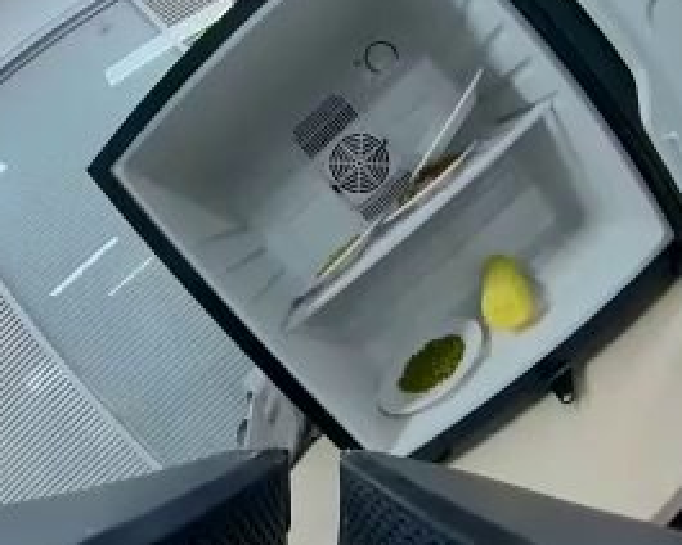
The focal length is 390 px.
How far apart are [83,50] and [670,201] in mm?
1897

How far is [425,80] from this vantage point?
49.8 cm

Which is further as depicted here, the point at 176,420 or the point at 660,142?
the point at 176,420

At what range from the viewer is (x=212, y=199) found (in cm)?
49.0

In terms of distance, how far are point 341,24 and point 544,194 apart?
35.2 centimetres

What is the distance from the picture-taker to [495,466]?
0.34 m

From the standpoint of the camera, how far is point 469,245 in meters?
0.54

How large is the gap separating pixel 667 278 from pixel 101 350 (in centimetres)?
149.0

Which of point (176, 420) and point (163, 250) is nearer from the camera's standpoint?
point (163, 250)

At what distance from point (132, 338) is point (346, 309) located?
1.02 m

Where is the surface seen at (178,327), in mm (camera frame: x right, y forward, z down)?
(-566, 1287, 196)

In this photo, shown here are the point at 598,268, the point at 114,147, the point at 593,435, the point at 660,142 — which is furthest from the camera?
the point at 598,268

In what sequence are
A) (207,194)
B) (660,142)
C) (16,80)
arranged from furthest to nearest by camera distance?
(16,80), (207,194), (660,142)

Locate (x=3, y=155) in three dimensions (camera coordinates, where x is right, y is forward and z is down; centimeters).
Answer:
(-131.2, 117.6, -46.0)

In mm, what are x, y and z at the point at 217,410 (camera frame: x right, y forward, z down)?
(-433, 1295, 491)

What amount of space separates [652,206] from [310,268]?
1.389ft

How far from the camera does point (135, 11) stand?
1.36m

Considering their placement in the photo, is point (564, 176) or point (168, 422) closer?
point (564, 176)

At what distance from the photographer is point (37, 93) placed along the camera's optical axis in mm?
1226

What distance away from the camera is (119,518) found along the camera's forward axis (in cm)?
5.9

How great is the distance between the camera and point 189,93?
325mm

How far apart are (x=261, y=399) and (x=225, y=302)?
38.8 centimetres

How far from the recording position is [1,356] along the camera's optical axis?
1.12 m
